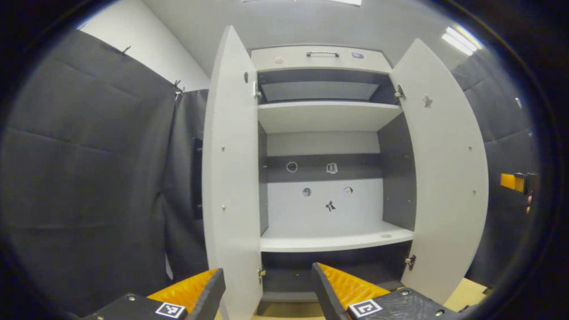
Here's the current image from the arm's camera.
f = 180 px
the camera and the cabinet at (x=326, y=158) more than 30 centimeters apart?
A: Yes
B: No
A: Yes
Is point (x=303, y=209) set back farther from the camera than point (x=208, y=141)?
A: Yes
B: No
A: Yes
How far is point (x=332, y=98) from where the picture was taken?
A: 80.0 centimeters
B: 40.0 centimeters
A: 80.0 centimeters
